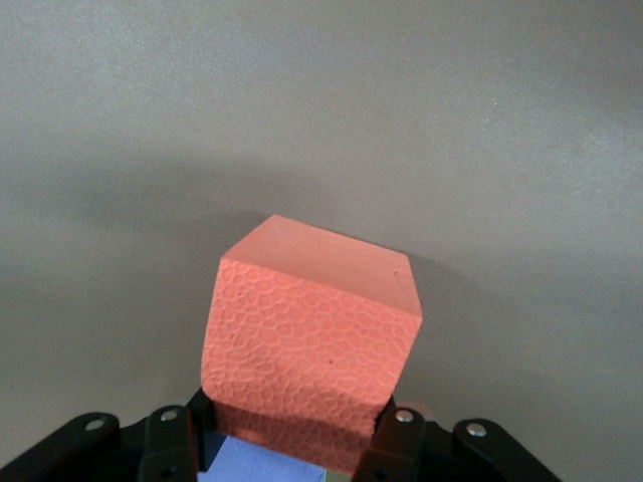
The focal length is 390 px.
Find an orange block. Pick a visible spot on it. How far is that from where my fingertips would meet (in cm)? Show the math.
Where the fingertips would meet: pixel (300, 392), depth ~ 16.4 cm
Orange block: pixel (315, 313), depth ~ 10.4 cm
Forward = object depth - fingertip depth = 10.4 - 16.4 = -6.0 cm
Right of the fingertips ~ 0.8 cm
Down from the fingertips ~ -4.4 cm
Straight-line distance = sqrt(forward**2 + right**2 + down**2) = sqrt((-6.0)**2 + 0.8**2 + (-4.4)**2) = 7.5 cm
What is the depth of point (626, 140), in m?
0.172
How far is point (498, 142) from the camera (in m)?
0.176
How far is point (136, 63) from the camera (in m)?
0.182
